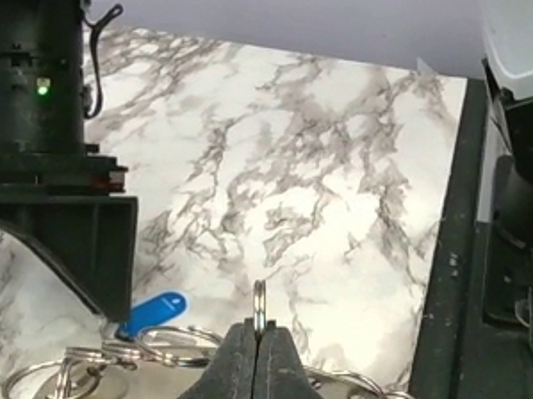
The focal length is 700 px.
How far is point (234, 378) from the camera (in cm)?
11.2
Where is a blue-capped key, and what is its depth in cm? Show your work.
Location: (157, 310)
Edges: (118, 328), (185, 299)
Apparent span = sqrt((185 - 118)**2 + (328 - 299)**2) = 73 px
Physical span ~ 4.8 cm
Distance from the camera = focal length * physical span / apparent span = 700 * 4.8 / 73 = 46.0 cm
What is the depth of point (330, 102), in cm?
68.1
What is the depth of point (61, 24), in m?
0.37
